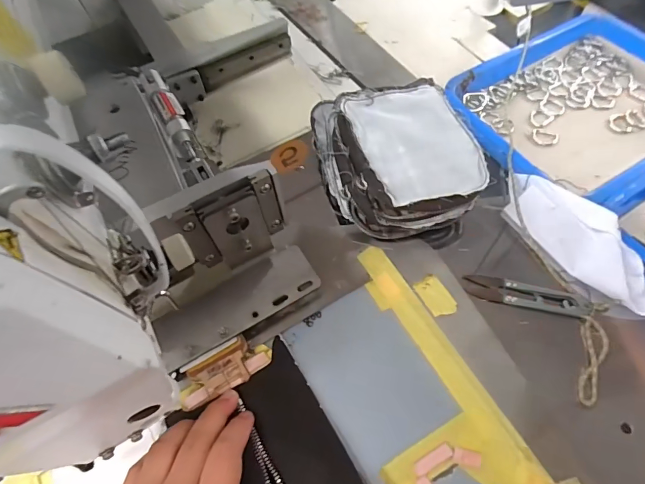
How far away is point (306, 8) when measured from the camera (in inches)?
24.23

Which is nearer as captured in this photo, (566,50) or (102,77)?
(102,77)

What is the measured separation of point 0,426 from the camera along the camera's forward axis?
139 millimetres

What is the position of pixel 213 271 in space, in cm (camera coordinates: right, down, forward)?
(-9.8, 2.6, 35.4)

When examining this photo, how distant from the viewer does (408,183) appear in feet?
1.217

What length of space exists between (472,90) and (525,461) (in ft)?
1.332

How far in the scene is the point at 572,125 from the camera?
47.3 cm

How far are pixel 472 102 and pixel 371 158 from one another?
0.202m

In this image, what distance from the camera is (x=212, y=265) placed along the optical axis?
350 mm

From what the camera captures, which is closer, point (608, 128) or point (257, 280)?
point (257, 280)

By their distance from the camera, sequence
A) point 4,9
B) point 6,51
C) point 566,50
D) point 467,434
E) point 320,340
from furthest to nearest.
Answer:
1. point 566,50
2. point 320,340
3. point 467,434
4. point 4,9
5. point 6,51

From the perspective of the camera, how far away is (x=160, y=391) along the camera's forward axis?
210mm

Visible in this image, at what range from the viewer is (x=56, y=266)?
146 mm

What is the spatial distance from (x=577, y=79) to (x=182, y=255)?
0.538m

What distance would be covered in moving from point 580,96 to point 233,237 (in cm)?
46.0

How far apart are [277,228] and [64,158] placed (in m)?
0.241

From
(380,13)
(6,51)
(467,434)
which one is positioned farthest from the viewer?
(380,13)

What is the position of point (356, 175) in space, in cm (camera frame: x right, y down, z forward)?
(3.2, -6.3, 37.5)

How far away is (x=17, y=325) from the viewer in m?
0.112

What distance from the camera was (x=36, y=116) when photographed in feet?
0.543

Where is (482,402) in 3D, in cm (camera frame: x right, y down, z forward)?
(12.8, 12.8, 31.7)

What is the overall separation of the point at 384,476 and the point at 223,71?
0.446 metres

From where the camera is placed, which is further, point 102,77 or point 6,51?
point 102,77
